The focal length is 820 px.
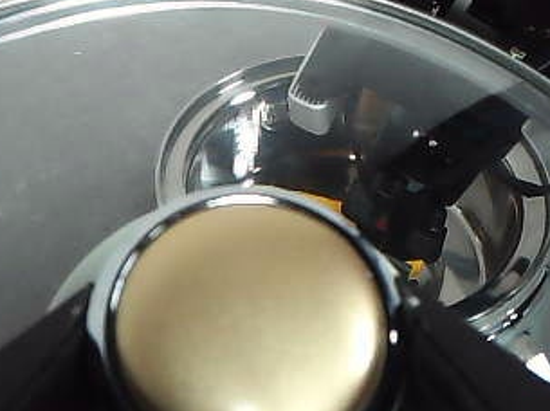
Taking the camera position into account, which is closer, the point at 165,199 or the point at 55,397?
the point at 55,397

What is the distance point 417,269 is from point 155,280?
0.36 m

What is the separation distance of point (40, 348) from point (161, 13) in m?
0.12

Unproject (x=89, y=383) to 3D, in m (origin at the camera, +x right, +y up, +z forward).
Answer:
(-0.026, -0.024, 0.114)

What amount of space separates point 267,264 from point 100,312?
0.076 ft

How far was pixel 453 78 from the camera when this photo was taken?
0.22 metres

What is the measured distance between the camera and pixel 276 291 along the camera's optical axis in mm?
108

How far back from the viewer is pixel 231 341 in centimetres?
10.4

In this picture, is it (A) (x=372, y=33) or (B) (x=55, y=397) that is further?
(A) (x=372, y=33)

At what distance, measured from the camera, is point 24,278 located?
0.51 meters

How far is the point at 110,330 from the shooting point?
105 millimetres

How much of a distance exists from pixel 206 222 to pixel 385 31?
0.12 meters

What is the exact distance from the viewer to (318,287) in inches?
4.29

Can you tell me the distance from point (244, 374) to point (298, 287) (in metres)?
0.01

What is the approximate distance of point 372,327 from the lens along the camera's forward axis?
0.11m

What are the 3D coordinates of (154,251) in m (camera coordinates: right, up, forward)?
(-0.016, -0.006, 0.110)

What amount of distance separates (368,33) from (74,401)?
14.1 centimetres

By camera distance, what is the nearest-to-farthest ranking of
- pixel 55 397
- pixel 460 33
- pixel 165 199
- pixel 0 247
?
pixel 55 397, pixel 460 33, pixel 165 199, pixel 0 247

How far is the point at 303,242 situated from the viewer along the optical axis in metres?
0.11

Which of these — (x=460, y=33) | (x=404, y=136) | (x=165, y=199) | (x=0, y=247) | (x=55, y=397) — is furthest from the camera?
(x=0, y=247)

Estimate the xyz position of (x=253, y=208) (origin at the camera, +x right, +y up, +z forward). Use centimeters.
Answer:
(-0.3, 0.0, 11.6)

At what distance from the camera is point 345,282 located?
4.34 inches

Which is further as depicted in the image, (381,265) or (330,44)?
(330,44)
